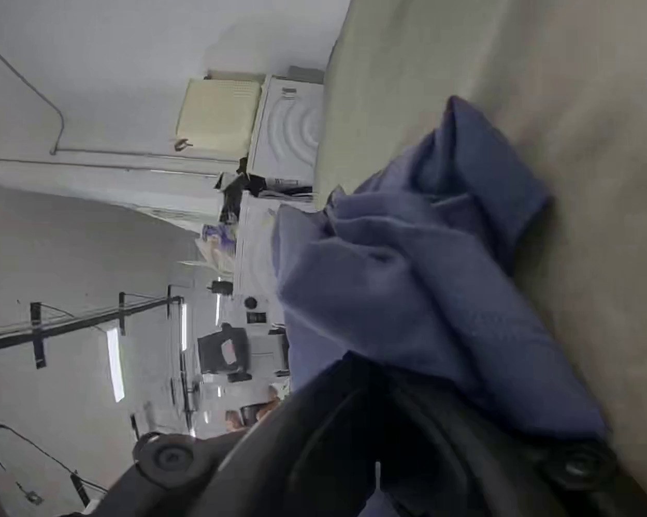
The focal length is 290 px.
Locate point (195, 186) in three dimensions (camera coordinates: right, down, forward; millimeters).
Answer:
(-1027, -528, 2167)

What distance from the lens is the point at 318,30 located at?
1093mm

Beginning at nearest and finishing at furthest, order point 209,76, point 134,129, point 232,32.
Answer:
1. point 232,32
2. point 209,76
3. point 134,129

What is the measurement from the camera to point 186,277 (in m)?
6.312

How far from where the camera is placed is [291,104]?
4.440ft

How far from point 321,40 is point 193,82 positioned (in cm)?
80.8

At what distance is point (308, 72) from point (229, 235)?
3.293 ft

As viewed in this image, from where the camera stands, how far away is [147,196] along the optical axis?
2.207m

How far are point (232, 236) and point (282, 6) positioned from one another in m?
1.082

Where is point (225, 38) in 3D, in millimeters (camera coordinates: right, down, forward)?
(-568, -1082, 1188)

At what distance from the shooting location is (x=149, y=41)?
1.178 metres

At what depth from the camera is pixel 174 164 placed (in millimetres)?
2142

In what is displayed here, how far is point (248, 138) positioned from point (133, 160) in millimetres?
1386

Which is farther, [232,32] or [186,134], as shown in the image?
[186,134]

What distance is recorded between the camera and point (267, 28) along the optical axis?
43.80 inches

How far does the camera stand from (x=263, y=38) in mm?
1184

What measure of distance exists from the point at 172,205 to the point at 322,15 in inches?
87.88

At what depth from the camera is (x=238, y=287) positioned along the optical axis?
1308 mm

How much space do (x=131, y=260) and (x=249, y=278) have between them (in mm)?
6021

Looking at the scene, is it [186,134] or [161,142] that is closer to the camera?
[186,134]

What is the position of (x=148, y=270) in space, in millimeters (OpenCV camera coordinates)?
(-3951, 402, 6008)

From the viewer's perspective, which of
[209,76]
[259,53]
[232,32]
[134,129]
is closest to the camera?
[232,32]

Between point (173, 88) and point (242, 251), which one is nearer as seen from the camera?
point (242, 251)
